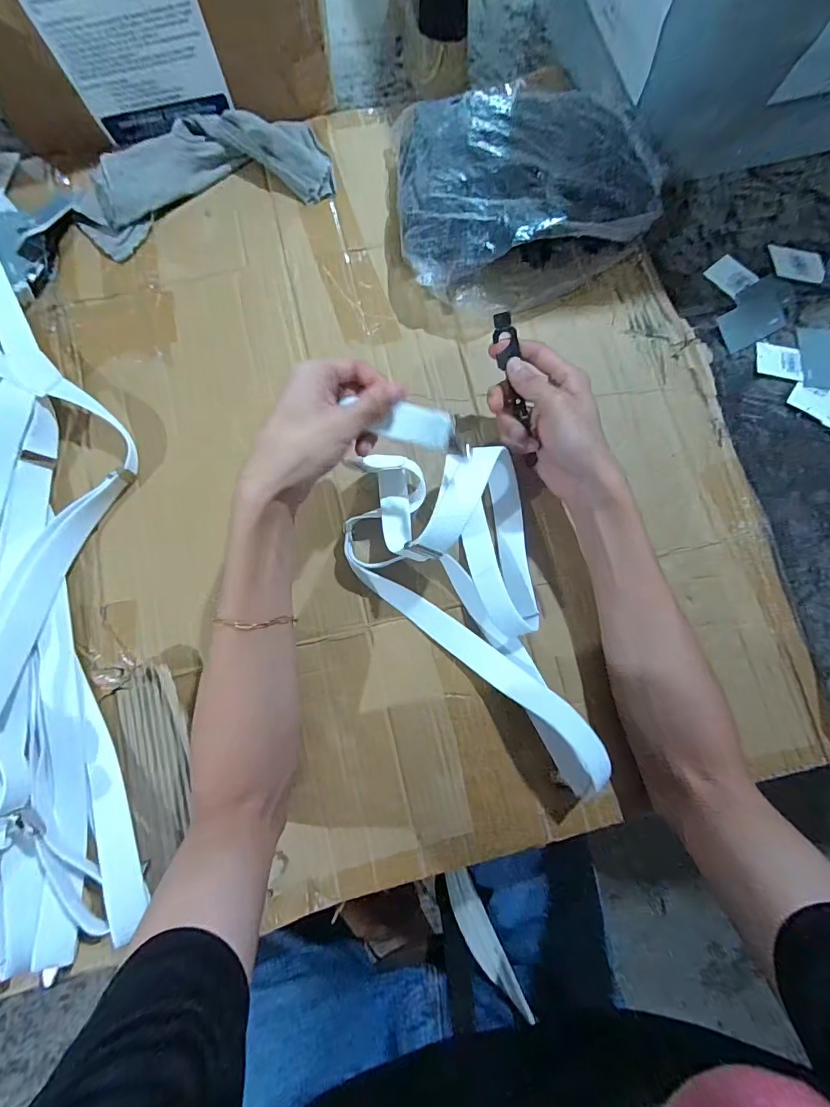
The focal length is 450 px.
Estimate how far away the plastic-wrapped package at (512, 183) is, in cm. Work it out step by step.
Edge pixels: (394, 199), (662, 201)
Physical size ~ 25.7 cm
Size in pixels = sqrt((662 - 394)**2 + (201 - 199)**2) = 268 px
Depth = focal length * physical size / size in pixels = 450 * 25.7 / 268 = 43.2 cm
